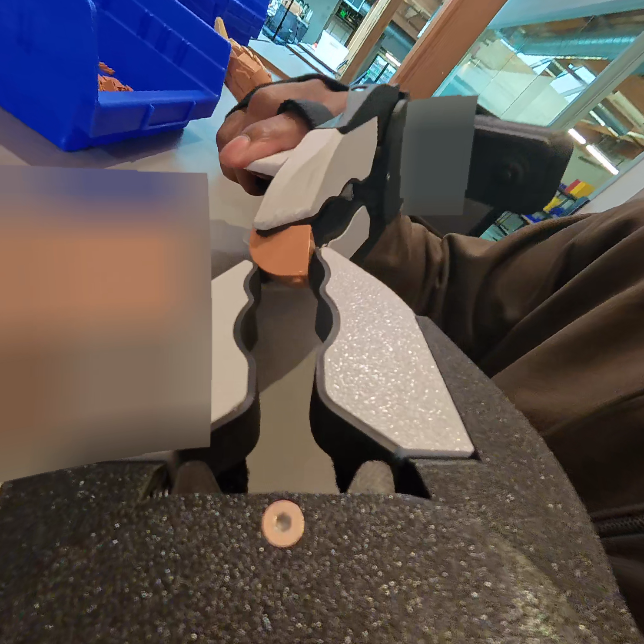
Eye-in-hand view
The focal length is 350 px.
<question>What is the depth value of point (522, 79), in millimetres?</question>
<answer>I'd say 3707 mm.</answer>
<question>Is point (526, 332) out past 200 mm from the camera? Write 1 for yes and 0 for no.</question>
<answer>1</answer>
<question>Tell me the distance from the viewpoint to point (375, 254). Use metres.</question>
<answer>Depth: 0.37 m.</answer>
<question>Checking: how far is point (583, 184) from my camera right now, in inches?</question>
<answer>The depth is 162 in.</answer>
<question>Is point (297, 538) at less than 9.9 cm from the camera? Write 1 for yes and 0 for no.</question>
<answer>1</answer>
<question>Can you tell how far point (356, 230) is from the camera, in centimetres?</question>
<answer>It's 20 cm away.</answer>
